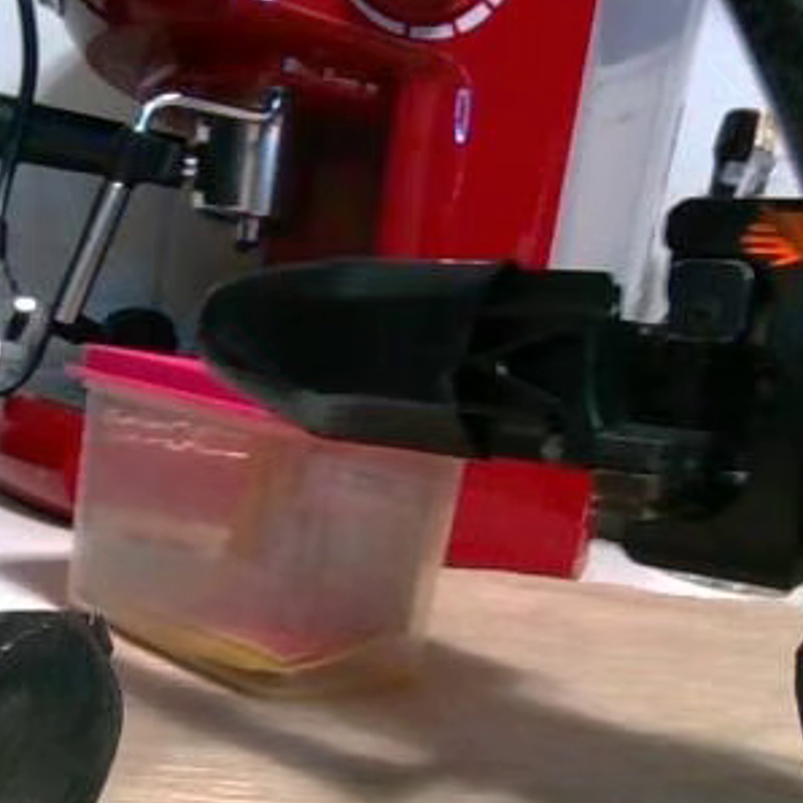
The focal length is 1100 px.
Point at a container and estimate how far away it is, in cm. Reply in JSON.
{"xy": [262, 551], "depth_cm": 24.8}
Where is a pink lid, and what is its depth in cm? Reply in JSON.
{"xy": [160, 375], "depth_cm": 26.3}
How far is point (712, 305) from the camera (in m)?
0.162
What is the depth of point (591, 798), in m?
0.205
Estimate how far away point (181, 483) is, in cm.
25.9
